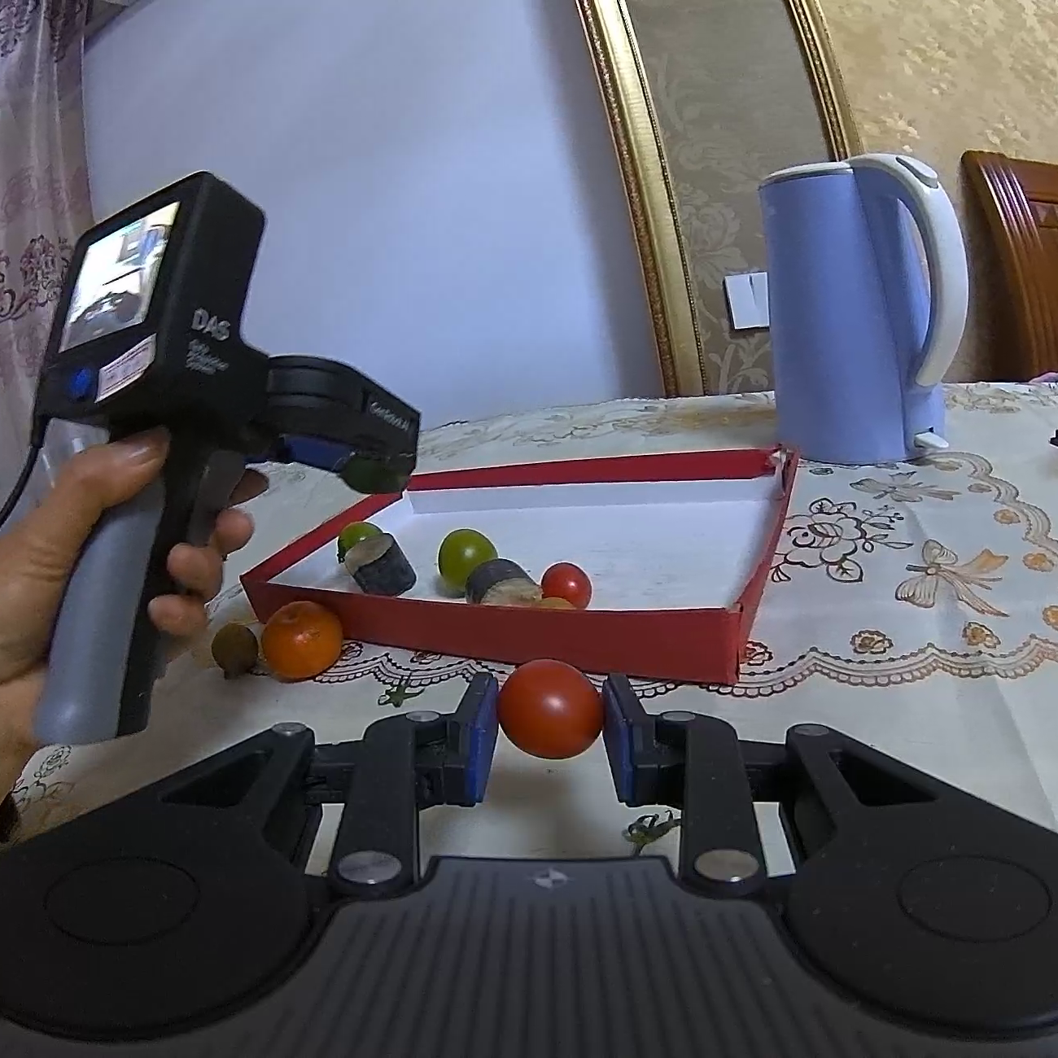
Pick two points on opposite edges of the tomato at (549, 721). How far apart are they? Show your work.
Actual size ≈ 2.2 cm
Opposite edges: (544, 759), (558, 660)
Size in pixels = sqrt((558 - 544)^2 + (759 - 660)^2) = 100 px
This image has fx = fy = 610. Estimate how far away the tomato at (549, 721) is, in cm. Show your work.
Distance = focal length * actual size / size in pixels = 610 * 2.2 / 100 = 13.4 cm
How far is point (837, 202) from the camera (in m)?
0.353
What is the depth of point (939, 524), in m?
0.302
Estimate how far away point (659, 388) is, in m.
1.074
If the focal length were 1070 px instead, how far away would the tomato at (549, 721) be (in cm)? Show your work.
Distance = focal length * actual size / size in pixels = 1070 * 2.2 / 100 = 23.5 cm
